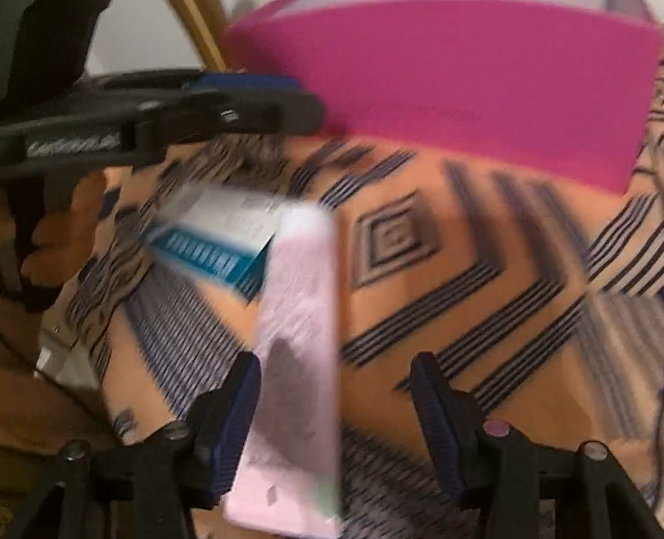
The actual distance between the surface at column 411, row 308 and the surface at column 373, row 488 is close to 80 mm.
The range from the camera to the surface at column 483, row 283 is 154 mm.
The estimated depth of the surface at column 373, row 488 from the camera is 113 mm.
From the camera's viewpoint, the farther of the surface at column 460, row 151 and the surface at column 326, row 514 is the surface at column 460, row 151.
In this photo, of the surface at column 411, row 308 and the surface at column 408, row 525, the more distant one is the surface at column 411, row 308.
